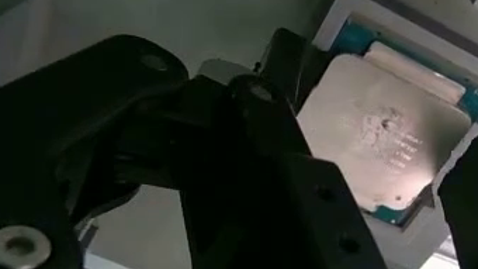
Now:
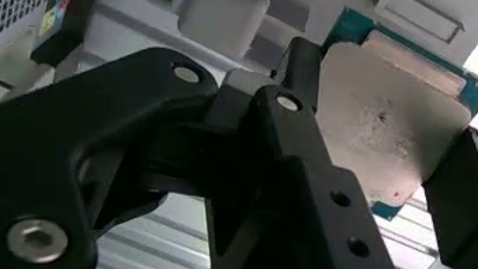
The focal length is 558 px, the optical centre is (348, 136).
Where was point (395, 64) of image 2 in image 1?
moved
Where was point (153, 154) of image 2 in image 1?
on the gripper
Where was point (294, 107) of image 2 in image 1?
on the gripper
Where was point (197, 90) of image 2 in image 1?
on the gripper
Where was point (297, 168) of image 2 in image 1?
on the gripper
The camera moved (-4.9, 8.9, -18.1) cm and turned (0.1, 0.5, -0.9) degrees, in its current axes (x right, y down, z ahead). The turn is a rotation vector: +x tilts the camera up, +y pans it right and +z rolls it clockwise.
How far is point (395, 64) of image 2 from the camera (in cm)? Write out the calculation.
In image 1: it moved, so can't triangulate
Depth by eye ≈ 13.8 cm
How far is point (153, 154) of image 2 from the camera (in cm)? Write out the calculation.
In image 1: it moves with the camera, so can't triangulate
Depth by eye ≈ 9.9 cm
